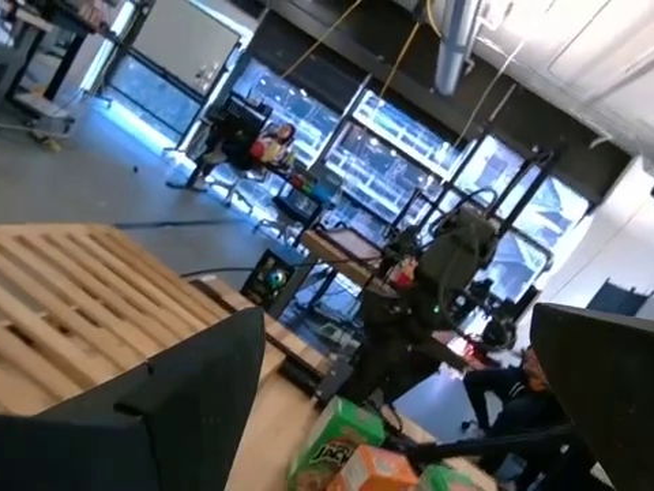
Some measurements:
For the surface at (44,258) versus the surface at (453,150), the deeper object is the surface at (453,150).
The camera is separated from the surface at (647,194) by 13 ft.
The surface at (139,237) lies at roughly 10 ft from the camera.
